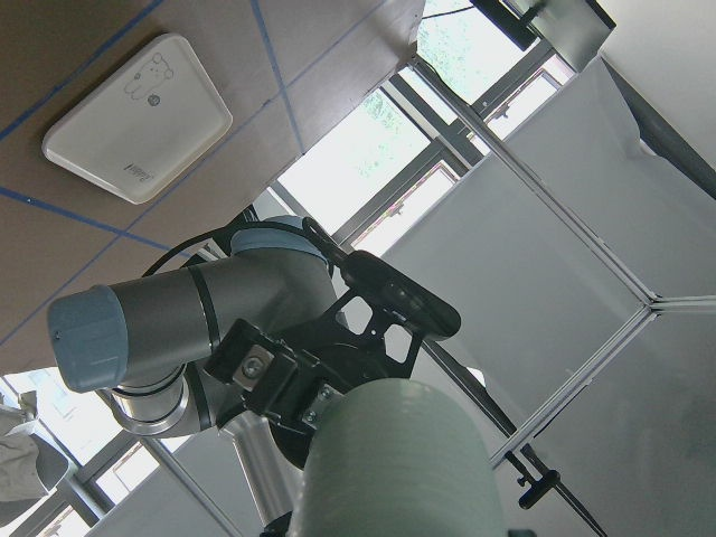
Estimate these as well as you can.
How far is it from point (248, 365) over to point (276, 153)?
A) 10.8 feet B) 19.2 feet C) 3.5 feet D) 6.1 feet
C) 3.5 feet
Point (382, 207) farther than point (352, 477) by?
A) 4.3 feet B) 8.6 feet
B) 8.6 feet
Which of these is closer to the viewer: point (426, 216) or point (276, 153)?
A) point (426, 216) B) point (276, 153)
B) point (276, 153)
